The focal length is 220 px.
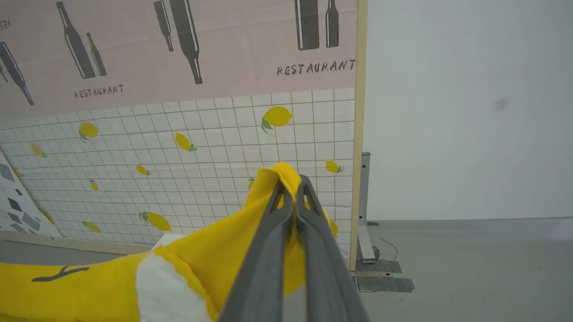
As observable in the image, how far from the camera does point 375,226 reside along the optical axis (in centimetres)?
87.1

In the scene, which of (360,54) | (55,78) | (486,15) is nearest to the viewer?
(360,54)

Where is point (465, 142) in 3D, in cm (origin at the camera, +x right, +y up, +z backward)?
(54.6, 5.7, -66.3)

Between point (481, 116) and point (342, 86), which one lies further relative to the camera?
point (481, 116)

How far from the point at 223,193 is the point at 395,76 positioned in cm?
60.7

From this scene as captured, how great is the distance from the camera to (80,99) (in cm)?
61.1

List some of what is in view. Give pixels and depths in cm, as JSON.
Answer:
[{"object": "pink wall banner", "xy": [246, 45], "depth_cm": 48.9}]

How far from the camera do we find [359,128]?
535 mm

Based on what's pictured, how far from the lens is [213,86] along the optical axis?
540 mm

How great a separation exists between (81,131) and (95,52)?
0.864 feet

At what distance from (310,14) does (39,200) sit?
1.242 m

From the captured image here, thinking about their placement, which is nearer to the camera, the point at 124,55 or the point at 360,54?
the point at 360,54

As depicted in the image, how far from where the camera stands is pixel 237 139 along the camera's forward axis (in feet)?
1.952

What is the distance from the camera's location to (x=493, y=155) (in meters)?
0.667

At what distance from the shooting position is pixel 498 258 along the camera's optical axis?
73.3 centimetres

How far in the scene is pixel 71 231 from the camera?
92.8cm

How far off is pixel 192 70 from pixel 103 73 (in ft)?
0.851

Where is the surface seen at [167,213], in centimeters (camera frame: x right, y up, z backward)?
(-41.6, -18.2, -76.7)
